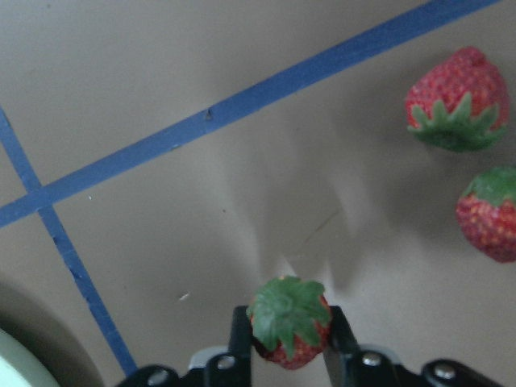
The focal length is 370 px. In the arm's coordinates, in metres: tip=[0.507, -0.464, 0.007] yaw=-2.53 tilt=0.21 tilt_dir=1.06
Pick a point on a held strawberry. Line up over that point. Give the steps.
Held strawberry: pixel (288, 322)
Going straight down, the gripper lands at: (287, 329)
Offset right in the picture ≈ 0.004 m
Offset up in the picture ≈ 0.020 m
Picture right, in the arm's axes = (cos(yaw), sin(yaw)) = (cos(-2.53), sin(-2.53)) = (-0.819, -0.574)
Picture up, in the arm's axes = (-sin(yaw), cos(yaw)) = (0.574, -0.819)
Move = offset right * picture right + offset up * picture up = 0.004 * (-0.819, -0.574) + 0.020 * (0.574, -0.819) = (0.008, -0.019) m
New position = tip + move = (0.507, -0.464) + (0.008, -0.019) = (0.515, -0.483) m
Length of the move = sqrt(0.008^2 + (-0.019)^2) = 0.021 m
Lined up before the move (within 0.02 m)? 0.021 >= 0.02, so no
